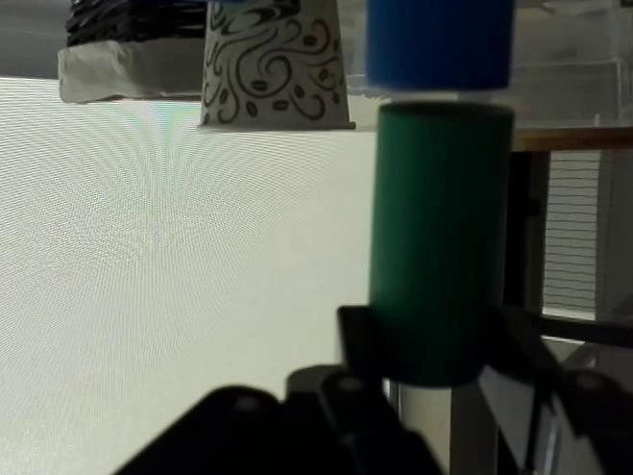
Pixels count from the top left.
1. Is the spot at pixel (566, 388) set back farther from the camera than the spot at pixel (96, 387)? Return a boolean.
False
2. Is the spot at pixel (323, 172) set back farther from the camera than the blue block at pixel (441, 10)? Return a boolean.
True
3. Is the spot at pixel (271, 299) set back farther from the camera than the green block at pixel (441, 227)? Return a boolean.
True
